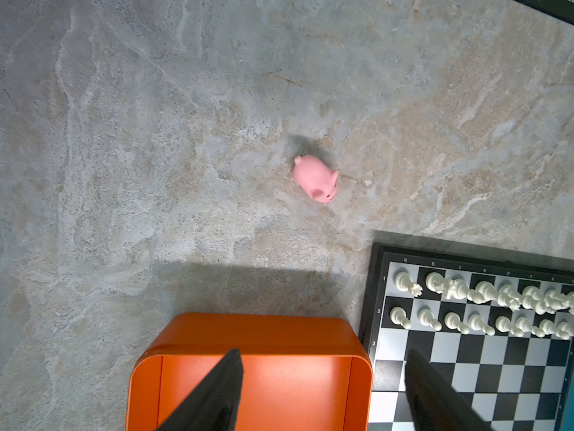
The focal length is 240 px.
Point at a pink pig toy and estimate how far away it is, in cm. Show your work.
Position in the image: (316, 179)
Endpoints: (305, 193), (323, 163)
Size in the image = √((323 − 305)² + (193 − 163)²) = 35 px
Real size ≈ 3.0 cm
Depth = focal length × real size / size in the image = 240 × 3.0 / 35 = 20.6 cm
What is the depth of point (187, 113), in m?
0.215
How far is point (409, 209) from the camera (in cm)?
26.2
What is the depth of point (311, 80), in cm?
23.2
